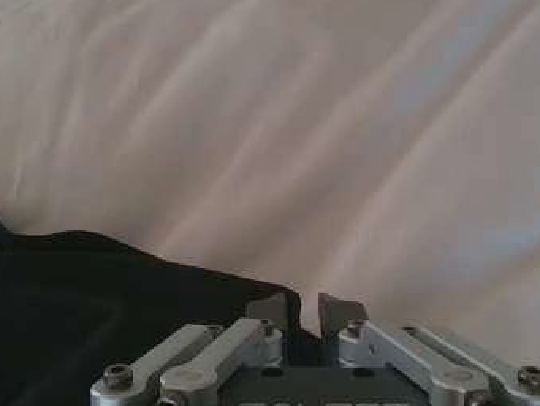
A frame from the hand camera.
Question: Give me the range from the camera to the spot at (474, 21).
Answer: about 30.3 cm

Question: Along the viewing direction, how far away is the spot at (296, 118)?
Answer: about 29.8 cm

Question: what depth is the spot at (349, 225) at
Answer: about 27.4 cm

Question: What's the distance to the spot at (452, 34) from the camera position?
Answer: about 30.2 cm

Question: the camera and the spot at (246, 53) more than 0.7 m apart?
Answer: no

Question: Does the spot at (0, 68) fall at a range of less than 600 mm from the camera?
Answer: yes

